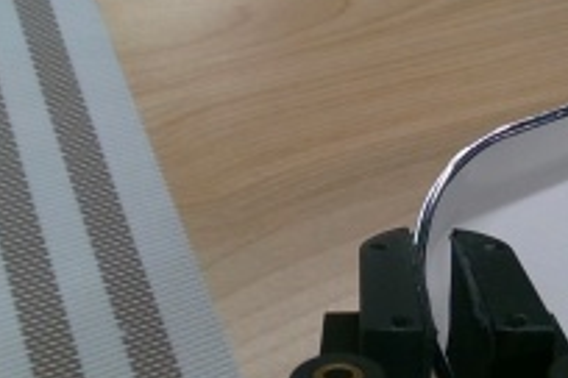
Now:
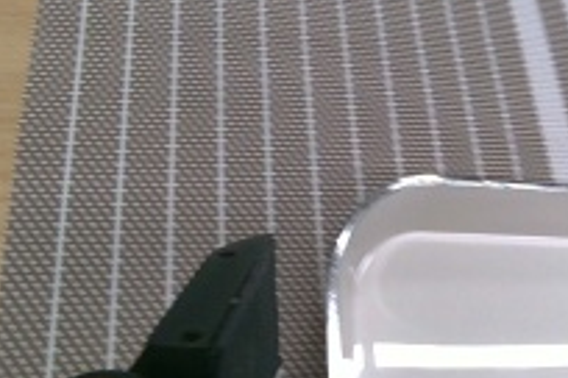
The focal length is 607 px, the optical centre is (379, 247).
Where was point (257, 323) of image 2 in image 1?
on the gripper
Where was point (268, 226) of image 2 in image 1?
out of view
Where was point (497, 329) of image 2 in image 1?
out of view
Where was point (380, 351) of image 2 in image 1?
out of view
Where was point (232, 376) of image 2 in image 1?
on the gripper
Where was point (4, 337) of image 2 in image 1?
out of view
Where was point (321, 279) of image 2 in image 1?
out of view
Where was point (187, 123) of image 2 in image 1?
out of view
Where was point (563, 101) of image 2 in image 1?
out of view
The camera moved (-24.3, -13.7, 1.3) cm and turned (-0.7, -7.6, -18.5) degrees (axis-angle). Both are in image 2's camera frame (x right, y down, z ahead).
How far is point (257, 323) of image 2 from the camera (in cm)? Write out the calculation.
Match in image 1: it moves with the camera, so can't triangulate
Estimated depth ≈ 8.6 cm
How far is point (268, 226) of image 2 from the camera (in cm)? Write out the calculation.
Match in image 1: out of view, so can't triangulate
Estimated depth ≈ 15.9 cm
